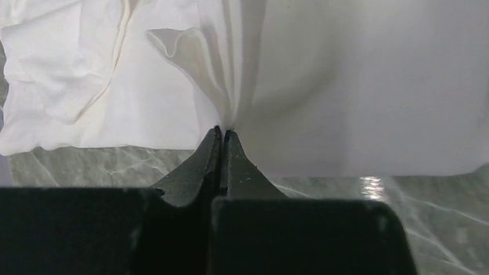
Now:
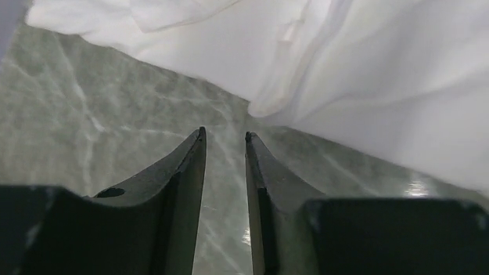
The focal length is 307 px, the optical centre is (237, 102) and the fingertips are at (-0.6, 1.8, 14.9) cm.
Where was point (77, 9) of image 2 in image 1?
[21, 129]
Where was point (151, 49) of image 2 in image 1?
[84, 135]
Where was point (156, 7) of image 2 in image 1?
[63, 99]
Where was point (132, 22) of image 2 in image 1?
[56, 121]
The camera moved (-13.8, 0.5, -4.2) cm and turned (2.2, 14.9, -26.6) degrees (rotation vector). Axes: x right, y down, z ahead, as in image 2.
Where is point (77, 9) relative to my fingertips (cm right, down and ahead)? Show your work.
In image 1: (21, 129)
Lens distortion: small
Without the rotation = (21, 129) rotated by (-2.2, -14.9, 26.6) degrees = (-113, 1)
Disparity in x = -113 - 77 = -190 px
Pixels from centre = -113 - 237 = -350 px
Depth = (focal length * move right - pixels from centre * move ahead) / disparity = (307 * (-13.8) - (-350) * (-4.2)) / (-190) = (-4236.6 - 1470) / (-190) = -5706.6 / (-190) = 30.0 cm
Right of the camera = (x - centre x) * depth / focal length = (77 - 237) * 30.0 / 307 = -15.6 cm
Down from the camera = (y - centre y) * depth / focal length = (9 - 102) * 30.0 / 307 = -9.1 cm
Offset = (right, down, depth) - fingertips = (-15.6, -9.1, 30.0) - (-0.6, 1.8, 14.9) = (-15.0, -10.9, 15.1) cm
Is that point where the fingertips would close? no
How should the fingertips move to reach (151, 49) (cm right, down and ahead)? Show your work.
In image 1: (84, 135)
Lens distortion: small
Without the rotation = (84, 135) rotated by (-2.2, -14.9, 26.6) degrees = (-32, 47)
Disparity in x = -32 - 151 = -183 px
Pixels from centre = -32 - 237 = -269 px
Depth = (focal length * move right - pixels from centre * move ahead) / disparity = (307 * (-13.8) - (-269) * (-4.2)) / (-183) = (-4236.6 - 1129.8) / (-183) = -5366.4 / (-183) = 29.3 cm
Right of the camera = (x - centre x) * depth / focal length = (151 - 237) * 29.3 / 307 = -8.2 cm
Down from the camera = (y - centre y) * depth / focal length = (49 - 102) * 29.3 / 307 = -5.1 cm
Offset = (right, down, depth) - fingertips = (-8.2, -5.1, 29.3) - (-0.6, 1.8, 14.9) = (-7.6, -6.9, 14.4) cm
Is that point where the fingertips would close? no
